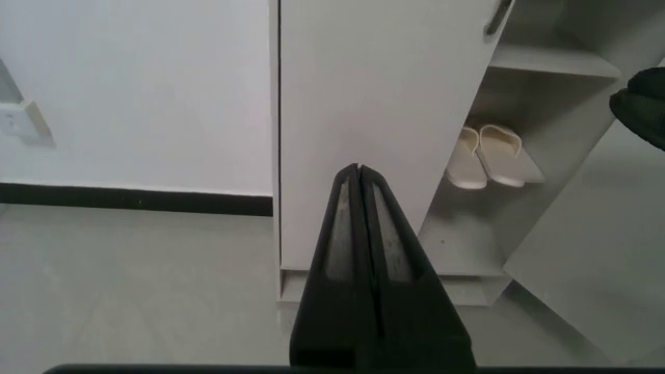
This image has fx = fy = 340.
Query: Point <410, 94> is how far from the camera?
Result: around 0.393 m
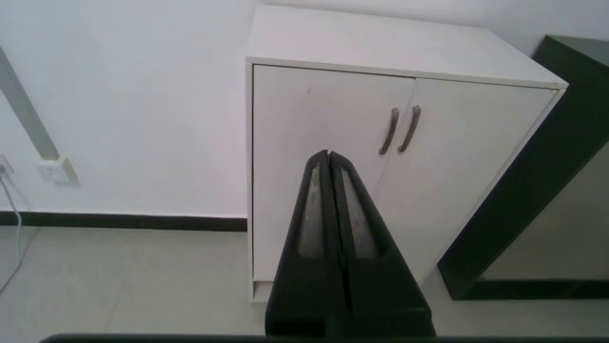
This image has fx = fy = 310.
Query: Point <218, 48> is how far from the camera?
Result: around 0.652 m
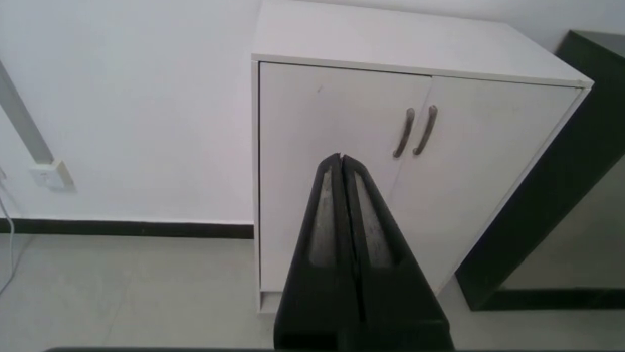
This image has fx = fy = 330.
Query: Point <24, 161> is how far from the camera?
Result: around 0.819 m
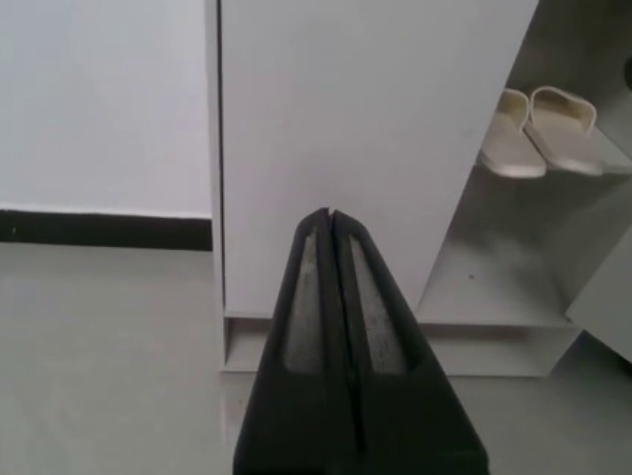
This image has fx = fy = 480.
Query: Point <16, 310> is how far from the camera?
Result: around 0.701 m
